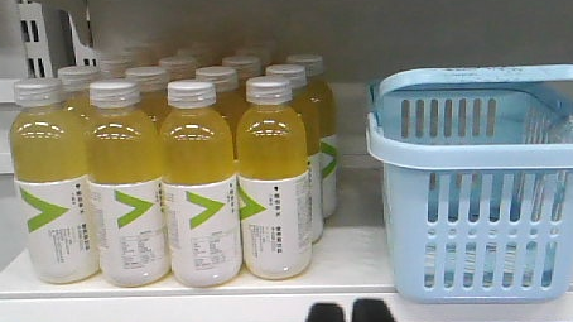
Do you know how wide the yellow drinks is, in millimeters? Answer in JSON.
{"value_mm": 63}
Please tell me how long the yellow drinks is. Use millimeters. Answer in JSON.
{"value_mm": 186}
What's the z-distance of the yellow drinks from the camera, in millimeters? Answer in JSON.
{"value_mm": 534}
